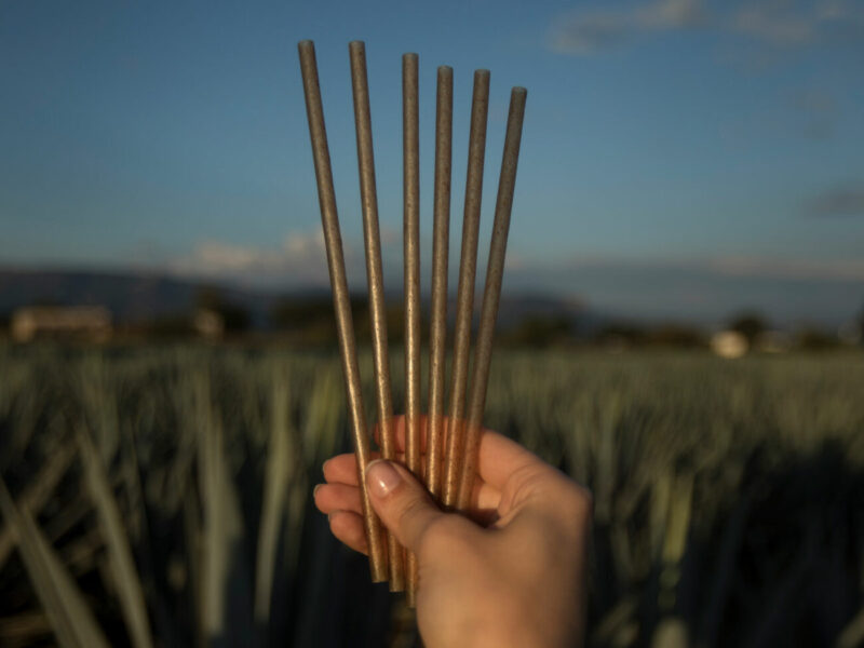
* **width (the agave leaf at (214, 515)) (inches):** 4
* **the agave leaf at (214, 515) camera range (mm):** 2984
